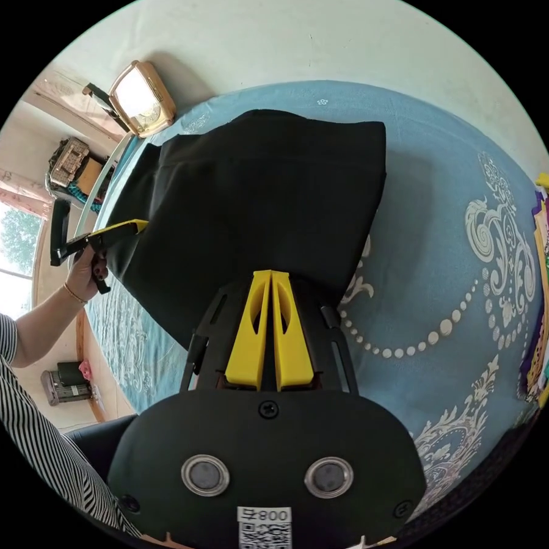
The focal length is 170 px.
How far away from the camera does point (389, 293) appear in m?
0.15

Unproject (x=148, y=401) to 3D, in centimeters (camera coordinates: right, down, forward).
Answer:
(-26.2, 26.6, 23.6)

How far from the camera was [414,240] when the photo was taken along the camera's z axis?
0.15m

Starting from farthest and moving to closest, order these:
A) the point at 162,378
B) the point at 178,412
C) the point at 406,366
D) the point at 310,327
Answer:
the point at 162,378 → the point at 406,366 → the point at 310,327 → the point at 178,412

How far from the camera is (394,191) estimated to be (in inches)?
6.44

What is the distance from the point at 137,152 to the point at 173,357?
82.9cm

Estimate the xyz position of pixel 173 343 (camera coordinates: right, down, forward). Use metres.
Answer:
(-0.166, 0.113, 0.237)

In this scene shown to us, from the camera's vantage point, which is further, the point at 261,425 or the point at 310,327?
the point at 310,327

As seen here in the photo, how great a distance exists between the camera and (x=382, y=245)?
16.3cm

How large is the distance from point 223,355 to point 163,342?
26.4 centimetres

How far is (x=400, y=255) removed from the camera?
155 mm

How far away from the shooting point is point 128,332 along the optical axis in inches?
11.28

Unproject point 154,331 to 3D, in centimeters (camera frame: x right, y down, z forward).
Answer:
(-22.2, 10.4, 25.8)

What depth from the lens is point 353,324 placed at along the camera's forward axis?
16.0cm

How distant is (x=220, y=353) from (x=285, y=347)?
2.8cm

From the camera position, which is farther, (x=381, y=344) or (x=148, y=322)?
(x=148, y=322)

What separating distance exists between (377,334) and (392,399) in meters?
0.08

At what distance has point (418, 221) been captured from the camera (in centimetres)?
15.0

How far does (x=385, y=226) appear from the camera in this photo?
0.539ft

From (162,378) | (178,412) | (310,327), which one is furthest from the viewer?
(162,378)

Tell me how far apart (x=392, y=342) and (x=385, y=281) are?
0.06m

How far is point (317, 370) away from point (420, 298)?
0.16 meters
